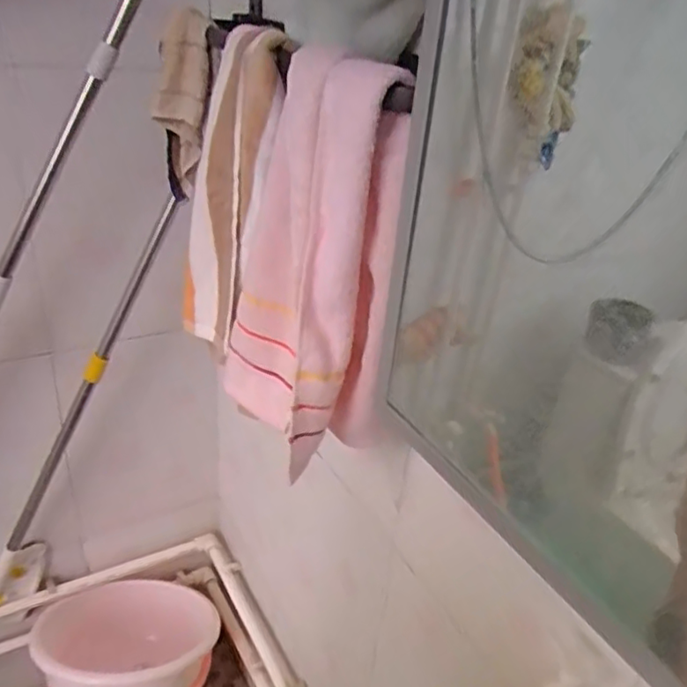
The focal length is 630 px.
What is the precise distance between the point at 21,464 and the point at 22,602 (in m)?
0.332

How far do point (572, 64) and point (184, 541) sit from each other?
131.5cm

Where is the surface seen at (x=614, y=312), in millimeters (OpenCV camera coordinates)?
(706, -82, 1638)

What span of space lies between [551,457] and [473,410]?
11.46 inches

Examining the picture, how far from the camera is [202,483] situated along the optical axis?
1.385 metres

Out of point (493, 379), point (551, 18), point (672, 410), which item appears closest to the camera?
point (551, 18)

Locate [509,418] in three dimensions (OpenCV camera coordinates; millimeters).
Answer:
(495, 225, 1874)

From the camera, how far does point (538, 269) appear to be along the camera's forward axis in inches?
61.87

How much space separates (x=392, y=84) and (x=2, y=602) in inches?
49.51

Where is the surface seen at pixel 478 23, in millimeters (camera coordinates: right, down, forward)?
(256, -606, 1190)

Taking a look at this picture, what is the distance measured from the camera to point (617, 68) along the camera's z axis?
1351 millimetres

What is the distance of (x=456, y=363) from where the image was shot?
1.740m

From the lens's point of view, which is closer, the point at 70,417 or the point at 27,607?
the point at 70,417

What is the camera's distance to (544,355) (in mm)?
1757

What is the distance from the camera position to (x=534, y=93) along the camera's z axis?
4.181ft

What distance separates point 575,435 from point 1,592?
1518 mm

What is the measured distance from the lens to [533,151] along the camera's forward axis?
1.358m

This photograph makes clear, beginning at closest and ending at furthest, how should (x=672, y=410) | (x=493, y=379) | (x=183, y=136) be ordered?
(x=183, y=136) < (x=672, y=410) < (x=493, y=379)

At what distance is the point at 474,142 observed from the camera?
1350 mm

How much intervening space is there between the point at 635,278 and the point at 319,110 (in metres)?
1.511

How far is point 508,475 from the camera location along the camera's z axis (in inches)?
76.87

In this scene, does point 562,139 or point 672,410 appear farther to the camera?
point 672,410

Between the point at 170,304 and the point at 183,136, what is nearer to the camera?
the point at 183,136
